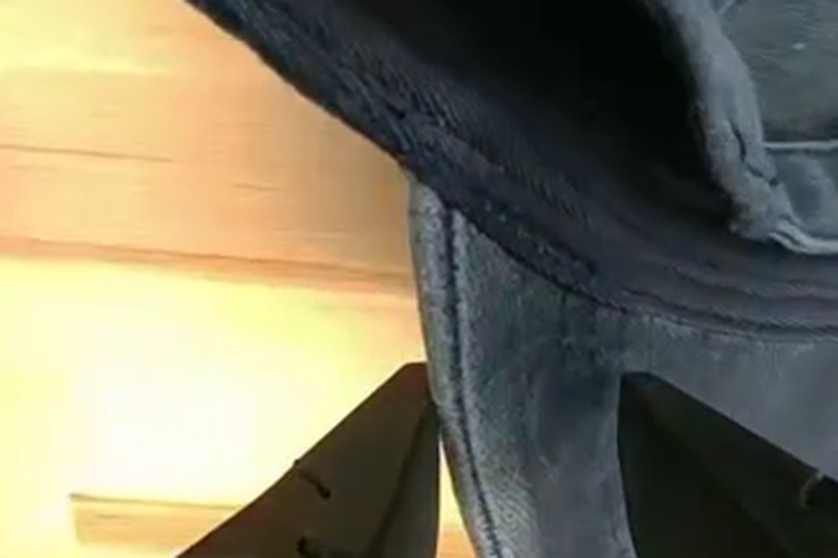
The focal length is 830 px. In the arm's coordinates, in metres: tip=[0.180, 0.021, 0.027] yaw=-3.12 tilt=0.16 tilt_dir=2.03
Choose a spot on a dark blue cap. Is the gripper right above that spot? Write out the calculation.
Dark blue cap: at (521, 434)
Going straight down, the gripper lands at: (538, 396)
Error right in the picture ≈ -0.003 m
Error up in the picture ≈ -0.005 m
Picture right, in the arm's axes = (cos(yaw), sin(yaw)) = (cos(-3.12), sin(-3.12)) = (-1.000, -0.022)
Picture up, in the arm's axes = (-sin(yaw), cos(yaw)) = (0.022, -1.000)
Move = error right · picture right + error up · picture up = -0.003 · (-1.000, -0.022) + (-0.005) · (0.022, -1.000) = (0.003, 0.005) m
New position = tip + move = (0.180, 0.021) + (0.003, 0.005) = (0.183, 0.026) m
Distance to move = √(0.003² + 0.005²) = 0.006 m
Lined up (within 0.02 m)? 0.006 < 0.02, so yes
